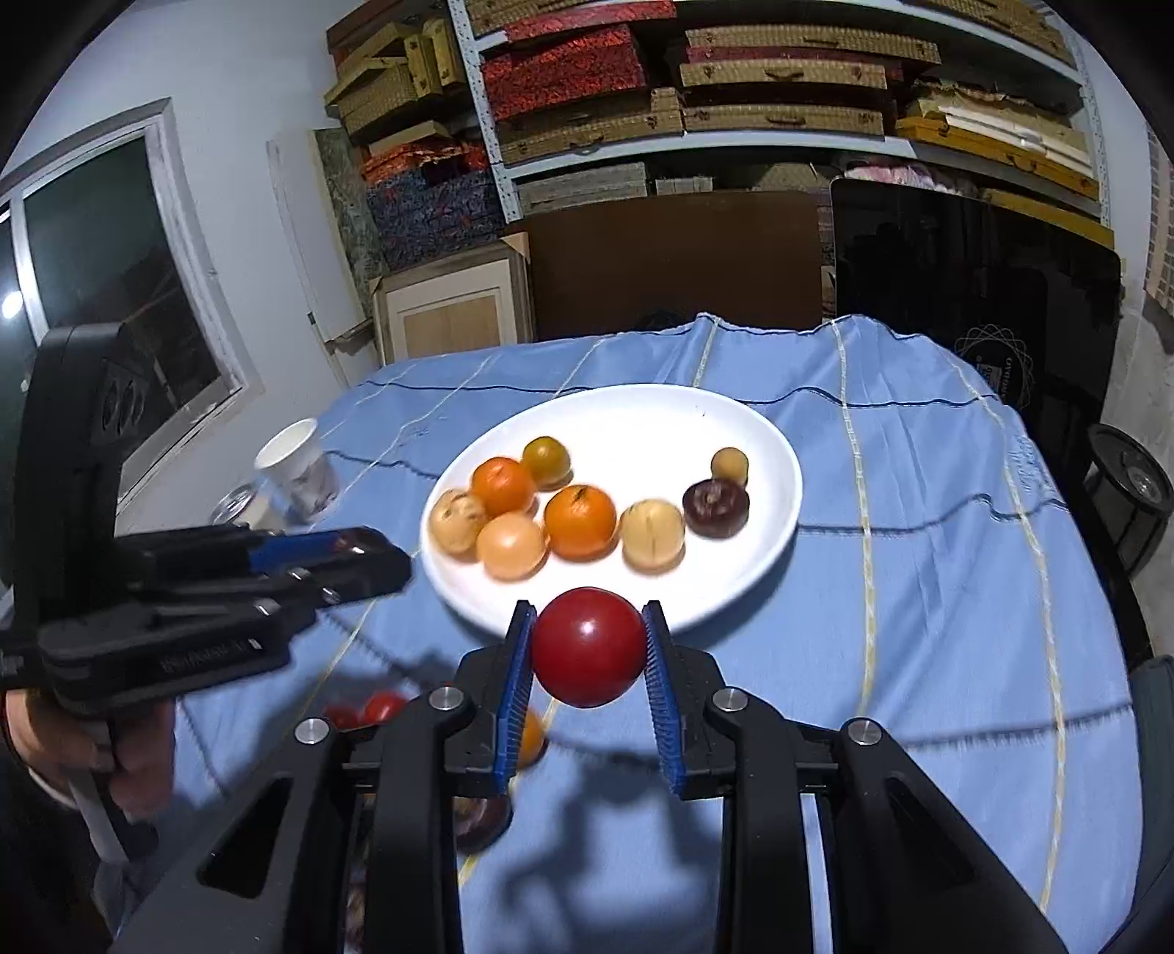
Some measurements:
Operator: If the orange fruit seen at (580, 514) stays put, does the red cherry tomato seen at (588, 643) need a nudge closer to the camera or farther from the camera to meet it?
Robot: farther
Operator: left or right: which way must the paper cup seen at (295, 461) shift to be centred horizontally in the frame?
Robot: right
Operator: Judging by the photo, is the plate seen at (637, 442) more to the left or more to the right than the paper cup?
Robot: right
Operator: I'm curious, is the orange fruit seen at (580, 514) narrower than 6.8 cm? Reply YES or NO.
Robot: YES
Operator: in this photo, which way does the paper cup have to slide to end up at the red cherry tomato seen at (588, 643): right or left?
Robot: right
Operator: Would getting the paper cup to the red cherry tomato seen at (588, 643) involve moving it closer to the camera or farther from the camera?
Robot: closer
